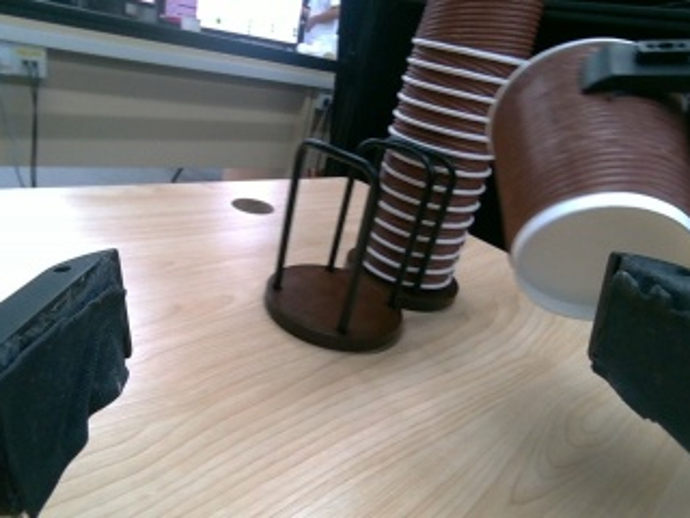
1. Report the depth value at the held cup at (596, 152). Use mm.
Approximately 181mm
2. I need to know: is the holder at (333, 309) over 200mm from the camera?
Yes
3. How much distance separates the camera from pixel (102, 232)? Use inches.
Approximately 15.5in
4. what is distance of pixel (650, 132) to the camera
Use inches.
Approximately 7.2in
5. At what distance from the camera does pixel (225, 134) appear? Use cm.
Approximately 174.0cm
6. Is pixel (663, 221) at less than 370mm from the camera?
Yes
